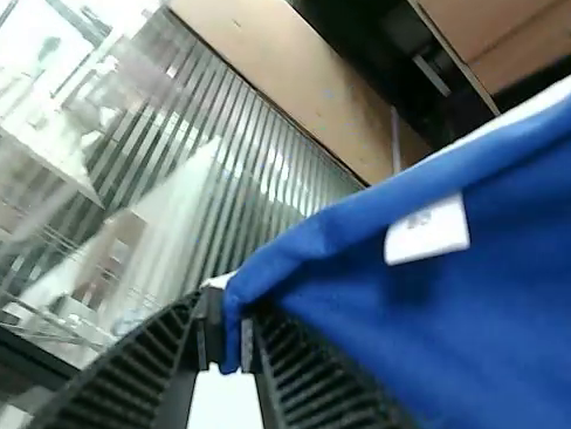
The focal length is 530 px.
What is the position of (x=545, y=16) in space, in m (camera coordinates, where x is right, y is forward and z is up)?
(0.564, 1.194, 0.428)

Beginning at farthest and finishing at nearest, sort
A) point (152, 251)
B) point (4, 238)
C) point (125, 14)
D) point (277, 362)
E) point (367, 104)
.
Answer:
point (367, 104)
point (125, 14)
point (152, 251)
point (4, 238)
point (277, 362)

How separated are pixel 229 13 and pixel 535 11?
0.693 metres

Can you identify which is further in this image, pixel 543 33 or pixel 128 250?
pixel 543 33

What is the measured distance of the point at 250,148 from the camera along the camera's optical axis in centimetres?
117.4

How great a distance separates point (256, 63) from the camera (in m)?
1.310

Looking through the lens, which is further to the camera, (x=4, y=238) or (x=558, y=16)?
(x=558, y=16)

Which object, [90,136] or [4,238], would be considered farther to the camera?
[90,136]

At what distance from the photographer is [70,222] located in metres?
0.747

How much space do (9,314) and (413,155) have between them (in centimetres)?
129.7

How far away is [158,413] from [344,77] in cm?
155.9

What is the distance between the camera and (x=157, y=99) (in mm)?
1009

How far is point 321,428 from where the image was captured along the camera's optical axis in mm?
85

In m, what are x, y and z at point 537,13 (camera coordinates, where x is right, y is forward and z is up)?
(0.545, 1.192, 0.435)

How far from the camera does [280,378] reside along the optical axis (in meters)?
0.098

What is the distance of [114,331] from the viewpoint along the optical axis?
724 millimetres

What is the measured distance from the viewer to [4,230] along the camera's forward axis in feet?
2.183

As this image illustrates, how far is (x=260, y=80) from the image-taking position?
1.295 meters

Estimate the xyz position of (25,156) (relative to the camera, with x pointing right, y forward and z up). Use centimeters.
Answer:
(-37.0, 73.5, 8.2)

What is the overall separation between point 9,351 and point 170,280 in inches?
11.65

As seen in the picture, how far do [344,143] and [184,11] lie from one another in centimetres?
52.4

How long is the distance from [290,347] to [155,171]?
84.8 cm

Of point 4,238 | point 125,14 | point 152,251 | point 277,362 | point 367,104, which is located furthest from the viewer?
point 367,104
